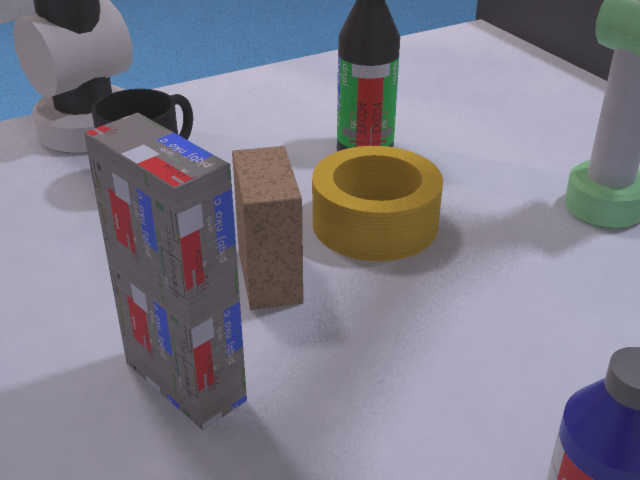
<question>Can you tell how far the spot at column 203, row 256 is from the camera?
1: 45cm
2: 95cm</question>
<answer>1</answer>
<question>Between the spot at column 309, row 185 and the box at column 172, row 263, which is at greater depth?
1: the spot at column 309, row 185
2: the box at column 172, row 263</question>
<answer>1</answer>
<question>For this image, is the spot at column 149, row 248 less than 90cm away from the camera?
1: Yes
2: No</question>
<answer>1</answer>
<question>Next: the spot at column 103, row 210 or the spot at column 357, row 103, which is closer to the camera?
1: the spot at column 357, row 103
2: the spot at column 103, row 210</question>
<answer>2</answer>
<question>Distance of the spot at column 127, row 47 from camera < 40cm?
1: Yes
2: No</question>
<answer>2</answer>
